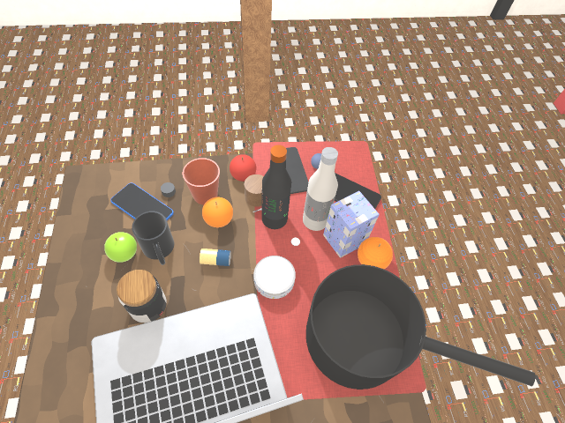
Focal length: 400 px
A string stretched from the laptop at (190, 367) to the cylinder at (253, 189) would measure 392 millimeters.
From the can at (274, 277) to the jar at (141, 295) it is 254 millimeters.
Weighing the cylinder at (253, 189) against the laptop at (190, 367) for camera distance, the nearer is the laptop.
Of the spot at pixel (199, 403) and the can at (274, 277), the one with the larger depth is the can at (274, 277).
Of the pair the spot at pixel (318, 94) and the jar at (141, 295), the one farther out is the spot at pixel (318, 94).
